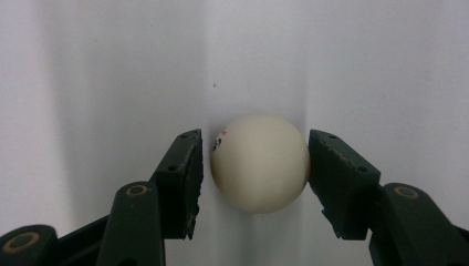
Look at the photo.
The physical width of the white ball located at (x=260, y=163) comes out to 0.035 m.
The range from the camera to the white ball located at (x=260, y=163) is 0.077 m.
